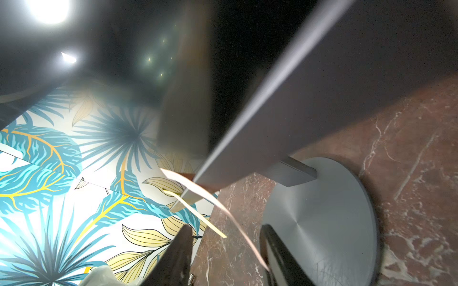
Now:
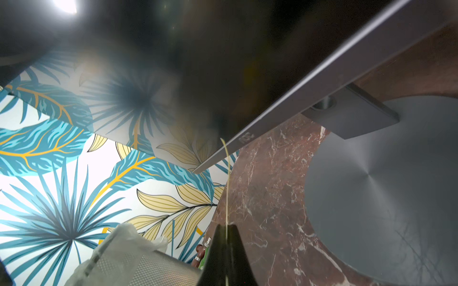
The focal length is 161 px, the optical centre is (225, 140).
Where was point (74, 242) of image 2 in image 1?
[54, 285]
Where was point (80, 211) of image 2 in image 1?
[62, 250]
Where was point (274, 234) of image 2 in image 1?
[239, 273]
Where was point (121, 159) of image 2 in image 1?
[107, 195]
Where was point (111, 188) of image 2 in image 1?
[96, 224]
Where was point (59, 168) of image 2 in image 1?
[46, 207]
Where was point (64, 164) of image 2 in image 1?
[50, 202]
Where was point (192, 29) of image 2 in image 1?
moved
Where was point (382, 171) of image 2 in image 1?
[303, 222]
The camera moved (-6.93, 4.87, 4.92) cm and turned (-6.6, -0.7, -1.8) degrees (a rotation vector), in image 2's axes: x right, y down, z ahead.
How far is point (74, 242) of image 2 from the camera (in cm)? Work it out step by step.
Same point in image 1: (54, 285)
Lens distortion: small, but non-square pixels can throw off triangulation
Depth ≈ 61.5 cm
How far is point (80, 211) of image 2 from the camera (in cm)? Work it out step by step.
Same point in image 1: (62, 250)
Lens distortion: small, but non-square pixels can throw off triangulation
Depth ≈ 62.7 cm
